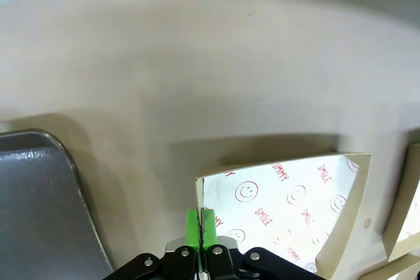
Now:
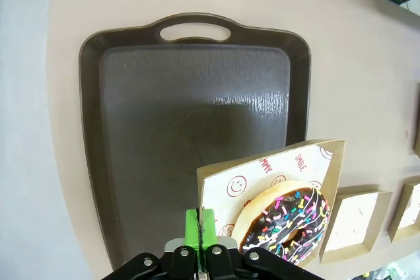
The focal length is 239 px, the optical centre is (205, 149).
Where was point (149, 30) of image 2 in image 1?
out of view
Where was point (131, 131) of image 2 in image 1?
out of view
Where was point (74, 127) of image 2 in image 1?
out of view
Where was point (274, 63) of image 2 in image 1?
[54, 170]
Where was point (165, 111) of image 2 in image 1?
out of view
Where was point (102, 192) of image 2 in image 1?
out of view
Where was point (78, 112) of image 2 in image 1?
out of view
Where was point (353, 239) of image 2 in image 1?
out of view
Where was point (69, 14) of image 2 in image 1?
out of view
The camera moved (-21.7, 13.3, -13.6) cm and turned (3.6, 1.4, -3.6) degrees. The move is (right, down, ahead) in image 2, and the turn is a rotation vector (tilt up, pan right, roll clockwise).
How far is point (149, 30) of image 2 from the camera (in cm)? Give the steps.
Match in image 1: out of view, so can't triangulate
Depth by eye ≈ 25.3 cm
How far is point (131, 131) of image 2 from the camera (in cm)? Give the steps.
Match in image 1: out of view, so can't triangulate
Depth by eye ≈ 30.5 cm
